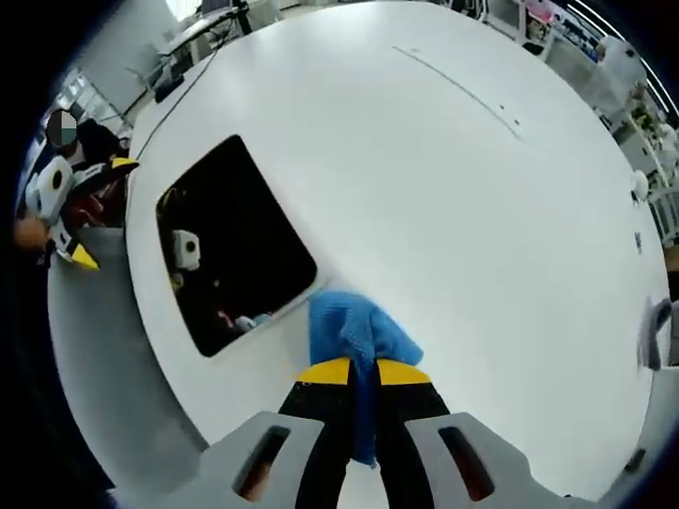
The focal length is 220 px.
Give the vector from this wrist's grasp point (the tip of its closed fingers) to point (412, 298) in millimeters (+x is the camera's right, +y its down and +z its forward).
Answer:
(40, -22, 62)

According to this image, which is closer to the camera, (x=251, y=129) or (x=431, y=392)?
(x=431, y=392)

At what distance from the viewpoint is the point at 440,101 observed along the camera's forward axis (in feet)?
0.79

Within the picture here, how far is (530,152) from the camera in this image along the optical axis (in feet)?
0.73

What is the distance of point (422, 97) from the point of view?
243mm

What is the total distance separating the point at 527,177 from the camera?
0.700 feet

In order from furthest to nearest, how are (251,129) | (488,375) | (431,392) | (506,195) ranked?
(251,129) → (506,195) → (488,375) → (431,392)

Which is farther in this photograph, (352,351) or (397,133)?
(397,133)

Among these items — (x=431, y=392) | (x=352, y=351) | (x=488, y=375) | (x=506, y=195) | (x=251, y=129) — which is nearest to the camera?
(x=431, y=392)

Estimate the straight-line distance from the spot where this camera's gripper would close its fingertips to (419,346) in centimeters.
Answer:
7.3

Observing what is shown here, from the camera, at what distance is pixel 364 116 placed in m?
0.23

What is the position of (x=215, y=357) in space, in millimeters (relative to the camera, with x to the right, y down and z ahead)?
(-141, 100, 182)

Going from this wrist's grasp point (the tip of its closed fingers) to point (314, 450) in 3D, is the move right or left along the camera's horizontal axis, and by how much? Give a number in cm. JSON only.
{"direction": "left", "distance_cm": 2.2}

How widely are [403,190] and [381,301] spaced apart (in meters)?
0.11

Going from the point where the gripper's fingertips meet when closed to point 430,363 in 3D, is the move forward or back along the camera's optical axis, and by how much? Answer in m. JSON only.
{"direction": "forward", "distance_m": 0.050}

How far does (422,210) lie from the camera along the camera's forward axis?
8.11 inches

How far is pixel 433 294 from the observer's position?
19.0 cm

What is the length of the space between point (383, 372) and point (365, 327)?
0.102 feet

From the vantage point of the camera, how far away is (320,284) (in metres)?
0.19

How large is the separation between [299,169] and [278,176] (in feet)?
0.08

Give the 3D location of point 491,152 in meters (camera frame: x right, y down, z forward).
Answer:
(0.174, -0.137, 0.221)

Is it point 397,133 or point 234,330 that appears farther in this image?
point 397,133

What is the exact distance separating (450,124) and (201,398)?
448 mm

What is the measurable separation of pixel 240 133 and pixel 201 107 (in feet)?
0.55

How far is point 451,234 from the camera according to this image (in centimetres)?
20.0

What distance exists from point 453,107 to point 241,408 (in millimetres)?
451

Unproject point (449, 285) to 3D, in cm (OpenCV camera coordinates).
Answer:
(8.7, 2.3, 19.1)
